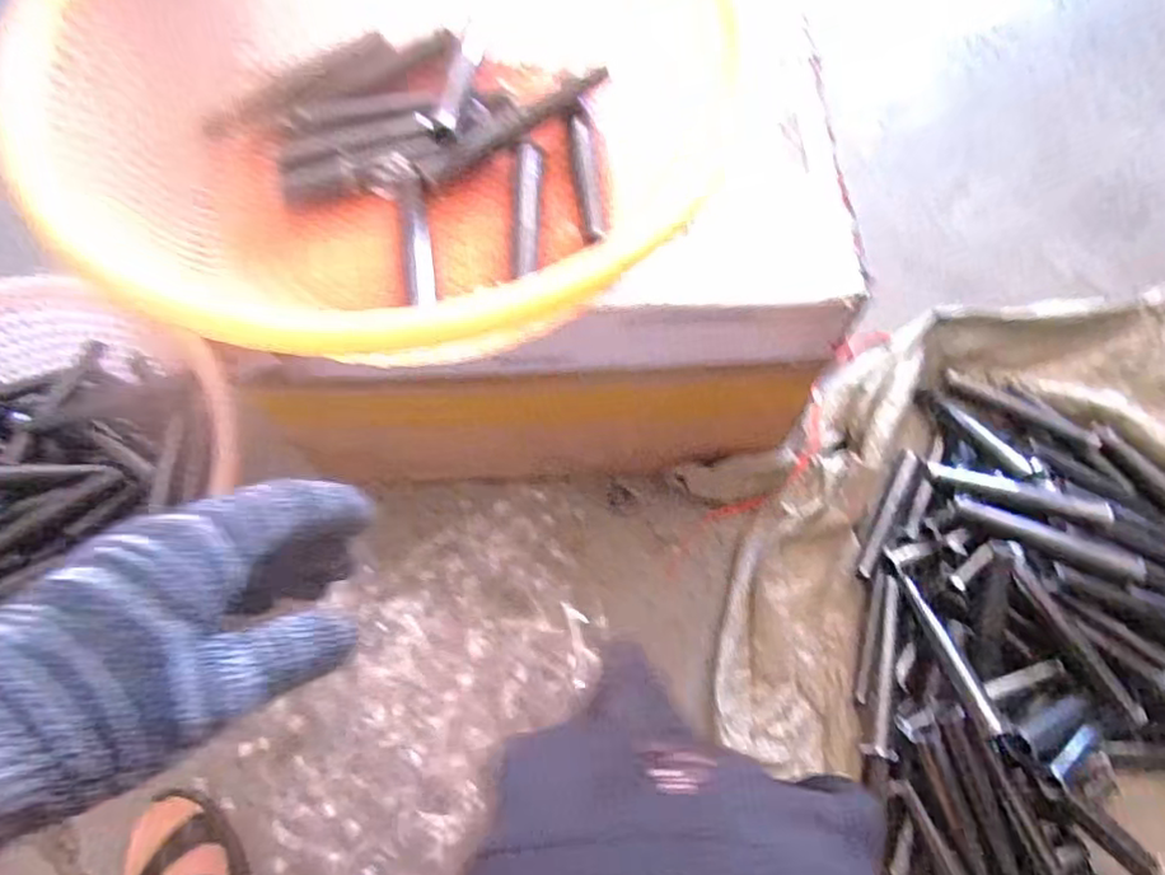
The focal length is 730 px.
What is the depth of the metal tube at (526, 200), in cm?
48.0
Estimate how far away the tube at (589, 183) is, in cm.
49.9
